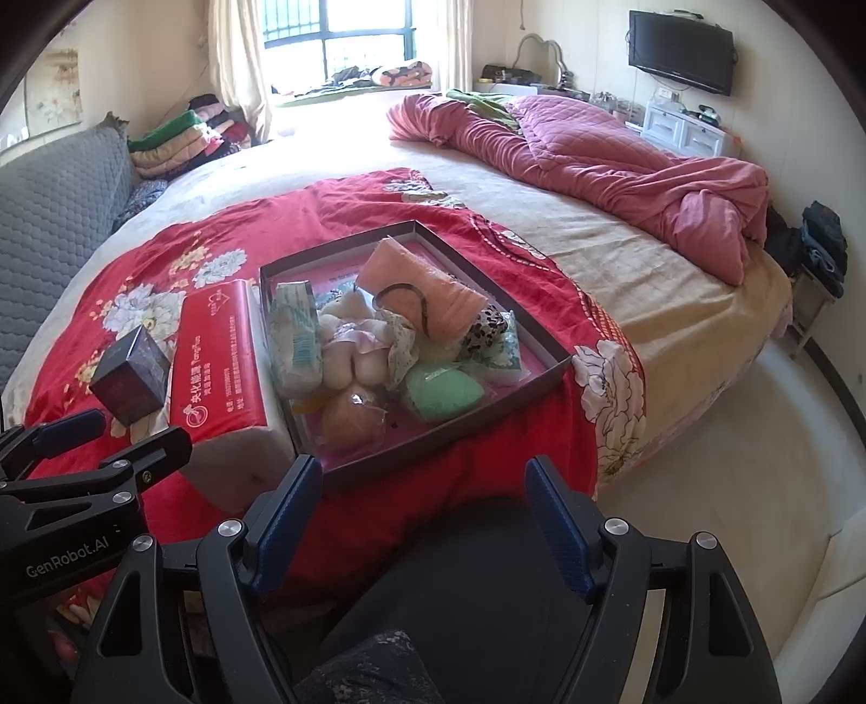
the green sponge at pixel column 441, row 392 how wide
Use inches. 1.8 inches
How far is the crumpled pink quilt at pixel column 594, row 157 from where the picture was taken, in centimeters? 58.3 centimeters
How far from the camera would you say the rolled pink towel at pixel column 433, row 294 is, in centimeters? 22.4 centimeters
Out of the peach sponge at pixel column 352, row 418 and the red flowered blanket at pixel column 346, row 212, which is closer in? The peach sponge
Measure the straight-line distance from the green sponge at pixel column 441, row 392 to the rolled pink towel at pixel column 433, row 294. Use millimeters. 67 millimeters
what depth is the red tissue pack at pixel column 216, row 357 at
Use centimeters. 20.3 centimeters
